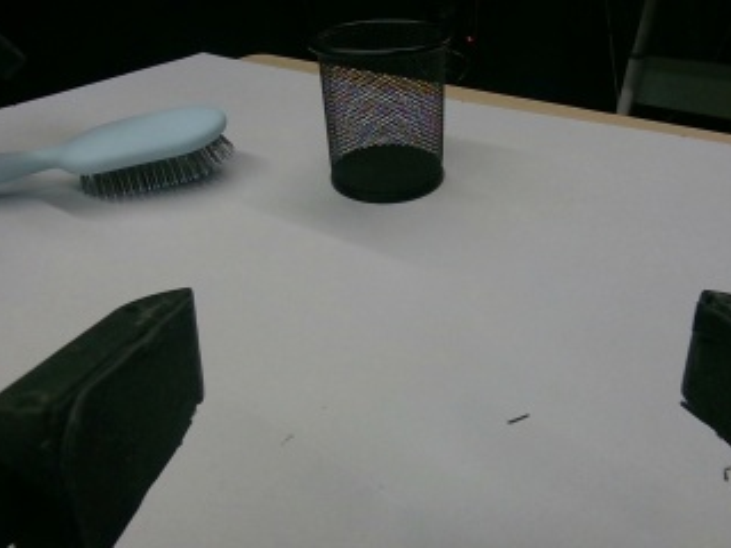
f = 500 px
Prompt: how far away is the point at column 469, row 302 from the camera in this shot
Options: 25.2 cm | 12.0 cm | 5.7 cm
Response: 25.2 cm

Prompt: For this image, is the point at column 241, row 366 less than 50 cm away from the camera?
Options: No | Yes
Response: Yes

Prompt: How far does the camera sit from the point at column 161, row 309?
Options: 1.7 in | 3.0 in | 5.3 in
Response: 3.0 in

